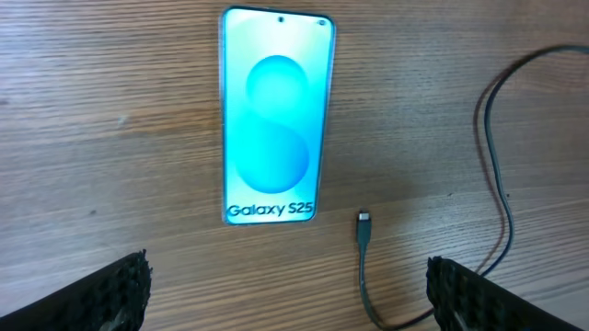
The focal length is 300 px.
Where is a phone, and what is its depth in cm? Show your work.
Position in the image: (277, 49)
Opposite edges: (223, 115), (325, 115)
Apparent span = 325 − 223 = 102 px
True span ≈ 6.8 cm
Distance from the camera = focal length × true span ÷ apparent span = 300 × 6.8 ÷ 102 = 20.0 cm
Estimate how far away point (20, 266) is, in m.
0.200
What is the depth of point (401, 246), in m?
0.278
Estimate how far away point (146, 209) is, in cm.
20.8
